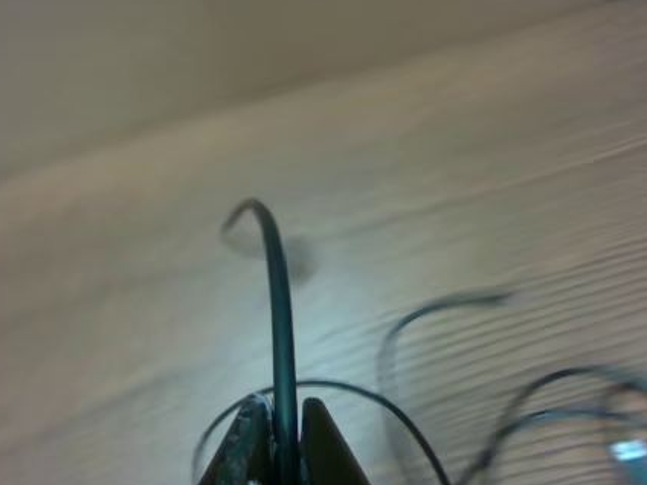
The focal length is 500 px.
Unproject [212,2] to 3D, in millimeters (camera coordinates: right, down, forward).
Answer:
(-93, -202, 408)

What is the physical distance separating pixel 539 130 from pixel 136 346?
0.43 meters

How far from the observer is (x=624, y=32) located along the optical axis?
0.51 metres

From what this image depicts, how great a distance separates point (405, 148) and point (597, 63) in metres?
0.21

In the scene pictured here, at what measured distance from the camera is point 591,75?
0.50 metres

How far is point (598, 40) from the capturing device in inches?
20.20

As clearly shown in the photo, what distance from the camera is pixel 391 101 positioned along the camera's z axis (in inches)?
19.91

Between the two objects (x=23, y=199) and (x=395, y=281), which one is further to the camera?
(x=23, y=199)

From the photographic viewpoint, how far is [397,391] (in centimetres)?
41.9

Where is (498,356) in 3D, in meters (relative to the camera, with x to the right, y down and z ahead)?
(0.146, 0.095, 0.423)

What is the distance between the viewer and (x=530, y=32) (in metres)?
0.52

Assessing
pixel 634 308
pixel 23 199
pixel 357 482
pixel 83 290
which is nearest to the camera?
pixel 357 482

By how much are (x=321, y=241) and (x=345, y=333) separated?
0.09 metres

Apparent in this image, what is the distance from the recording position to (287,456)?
8.1 centimetres

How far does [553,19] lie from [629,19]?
7.4 cm

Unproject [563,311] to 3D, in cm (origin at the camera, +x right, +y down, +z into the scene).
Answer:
(20.4, 5.9, 43.2)

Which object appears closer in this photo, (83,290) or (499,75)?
(83,290)

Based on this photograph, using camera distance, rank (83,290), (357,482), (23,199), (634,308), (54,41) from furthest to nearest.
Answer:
1. (23,199)
2. (83,290)
3. (634,308)
4. (54,41)
5. (357,482)

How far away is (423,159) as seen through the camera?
0.48m

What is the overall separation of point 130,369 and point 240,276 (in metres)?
0.13

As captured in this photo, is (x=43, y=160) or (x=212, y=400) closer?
(x=212, y=400)

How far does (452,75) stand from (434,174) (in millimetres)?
114

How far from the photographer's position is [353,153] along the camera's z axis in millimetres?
490
